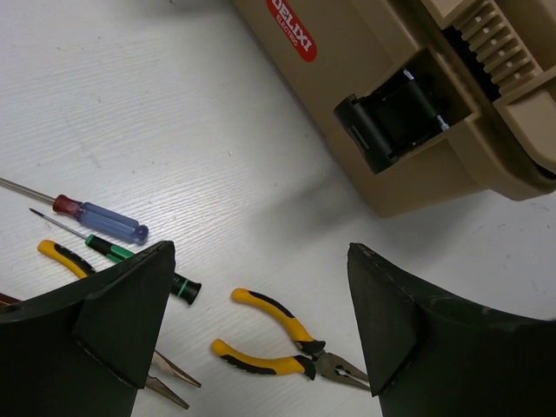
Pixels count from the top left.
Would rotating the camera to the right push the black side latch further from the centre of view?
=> no
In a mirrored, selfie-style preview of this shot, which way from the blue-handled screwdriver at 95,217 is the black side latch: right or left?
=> left
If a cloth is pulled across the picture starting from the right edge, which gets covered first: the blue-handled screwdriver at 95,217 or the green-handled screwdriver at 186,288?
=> the green-handled screwdriver
